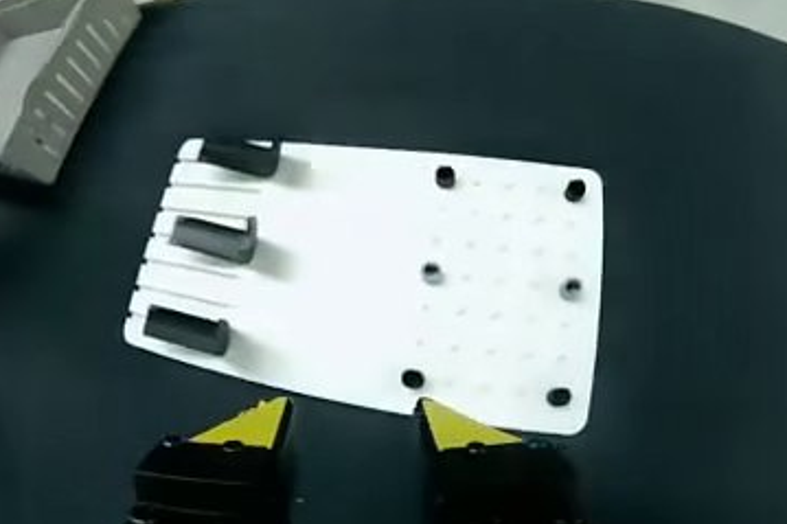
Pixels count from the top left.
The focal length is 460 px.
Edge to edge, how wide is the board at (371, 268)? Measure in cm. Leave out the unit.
15.8
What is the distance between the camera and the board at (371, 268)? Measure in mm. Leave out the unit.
271
